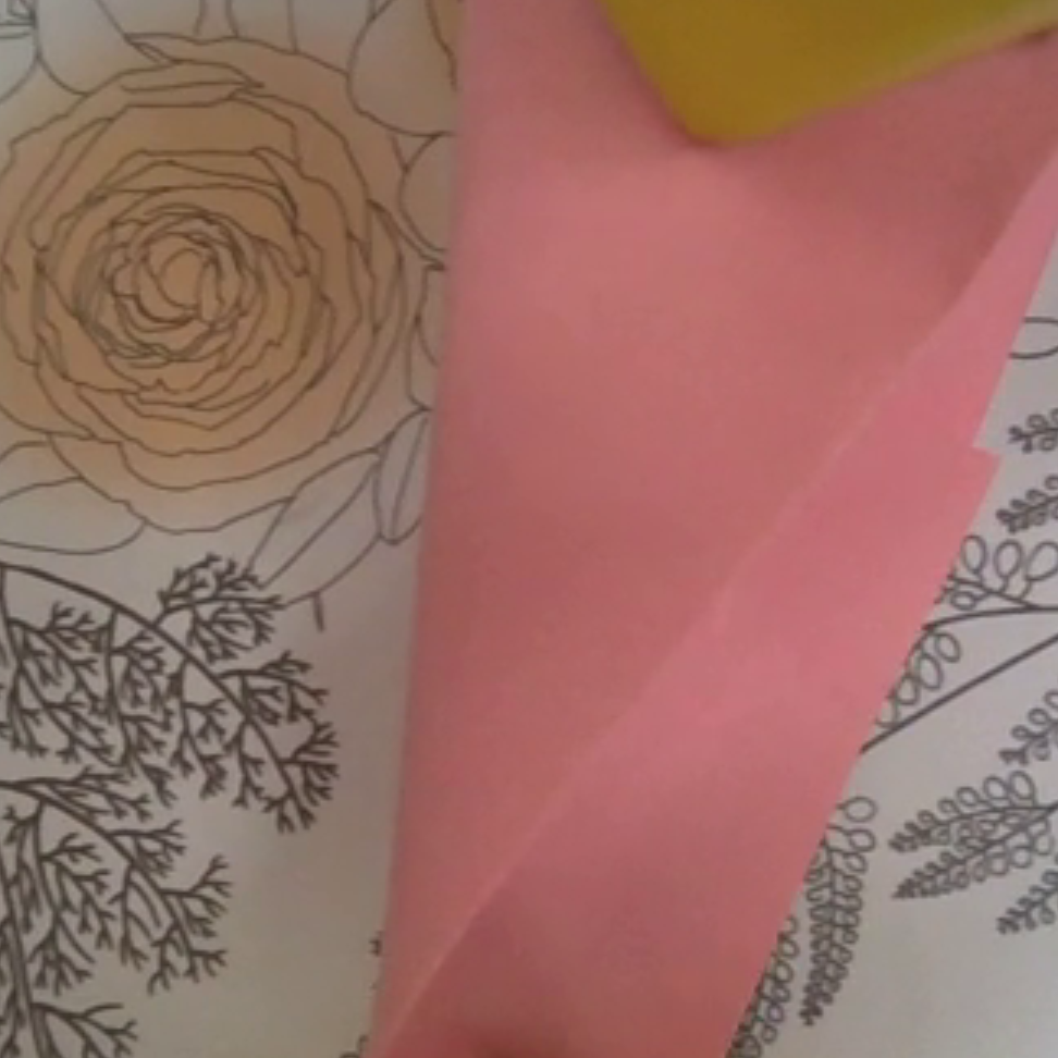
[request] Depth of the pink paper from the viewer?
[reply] roughly 70 mm
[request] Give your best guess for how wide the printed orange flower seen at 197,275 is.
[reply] roughly 39 mm
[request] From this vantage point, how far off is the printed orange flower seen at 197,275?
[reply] roughly 107 mm
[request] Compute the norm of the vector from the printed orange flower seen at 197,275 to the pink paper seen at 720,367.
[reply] roughly 55 mm
